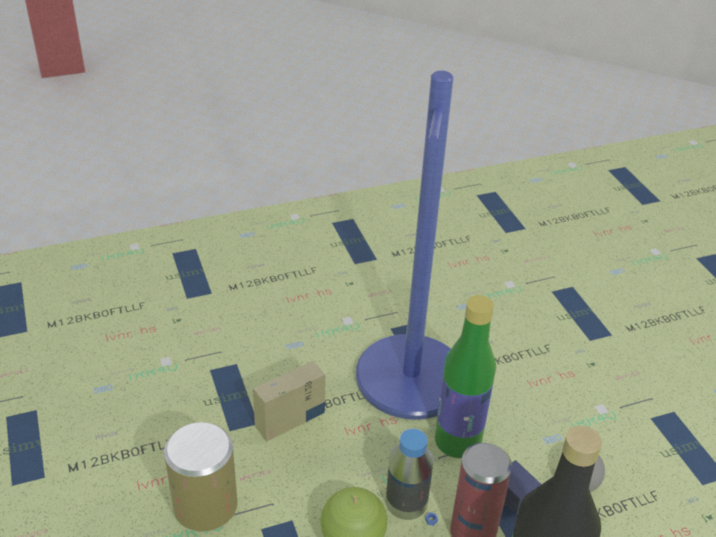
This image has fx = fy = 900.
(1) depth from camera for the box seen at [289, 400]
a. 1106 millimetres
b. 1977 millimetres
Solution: a. 1106 millimetres
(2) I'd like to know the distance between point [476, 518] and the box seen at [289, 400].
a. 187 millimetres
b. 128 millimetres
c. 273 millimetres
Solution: c. 273 millimetres
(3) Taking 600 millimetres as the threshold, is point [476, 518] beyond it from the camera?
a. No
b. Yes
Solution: b. Yes
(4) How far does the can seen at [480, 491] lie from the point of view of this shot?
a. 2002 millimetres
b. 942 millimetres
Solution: b. 942 millimetres
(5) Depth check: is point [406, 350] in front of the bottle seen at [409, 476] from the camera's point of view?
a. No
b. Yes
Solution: a. No
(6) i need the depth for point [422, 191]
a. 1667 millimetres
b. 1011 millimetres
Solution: b. 1011 millimetres
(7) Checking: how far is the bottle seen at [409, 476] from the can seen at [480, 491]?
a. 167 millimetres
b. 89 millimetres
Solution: b. 89 millimetres
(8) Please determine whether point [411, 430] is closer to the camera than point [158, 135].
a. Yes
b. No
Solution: a. Yes
